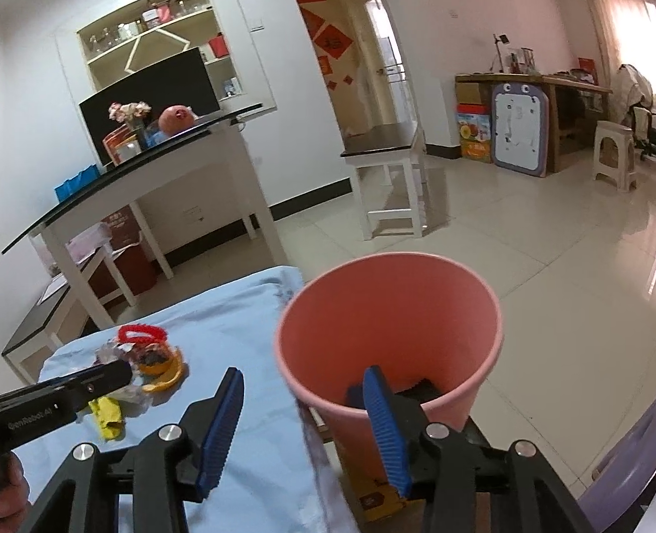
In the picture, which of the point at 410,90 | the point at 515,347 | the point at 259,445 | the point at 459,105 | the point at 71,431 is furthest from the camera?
the point at 410,90

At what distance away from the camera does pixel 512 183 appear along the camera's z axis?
1784 millimetres

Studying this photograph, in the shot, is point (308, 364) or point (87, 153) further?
point (87, 153)

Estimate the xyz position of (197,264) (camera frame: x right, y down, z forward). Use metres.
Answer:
(-0.823, -0.022, 1.830)

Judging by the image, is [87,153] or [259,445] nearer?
[259,445]

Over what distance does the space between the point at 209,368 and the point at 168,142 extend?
0.519 metres

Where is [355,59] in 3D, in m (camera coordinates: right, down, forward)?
(0.352, -2.373, 2.918)

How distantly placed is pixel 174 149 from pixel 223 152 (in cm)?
12.9

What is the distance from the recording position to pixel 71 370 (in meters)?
0.388

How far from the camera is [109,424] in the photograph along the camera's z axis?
254 mm

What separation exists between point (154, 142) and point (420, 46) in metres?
2.331

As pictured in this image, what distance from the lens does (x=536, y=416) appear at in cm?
57.3

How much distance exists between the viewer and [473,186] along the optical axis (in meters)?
1.853

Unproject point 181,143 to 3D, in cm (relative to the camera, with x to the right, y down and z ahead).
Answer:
(-36.5, -32.4, 67.7)

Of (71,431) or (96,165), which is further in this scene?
(96,165)

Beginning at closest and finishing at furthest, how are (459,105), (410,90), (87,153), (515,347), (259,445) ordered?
1. (259,445)
2. (515,347)
3. (87,153)
4. (459,105)
5. (410,90)

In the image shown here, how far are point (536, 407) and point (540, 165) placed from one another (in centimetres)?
186.7

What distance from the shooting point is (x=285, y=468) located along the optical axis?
193 millimetres

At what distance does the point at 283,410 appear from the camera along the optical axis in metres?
0.242

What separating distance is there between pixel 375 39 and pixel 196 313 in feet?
11.622

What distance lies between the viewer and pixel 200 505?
0.174m

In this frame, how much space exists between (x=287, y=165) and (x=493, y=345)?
77.91 inches

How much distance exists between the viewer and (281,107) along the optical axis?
1825 mm
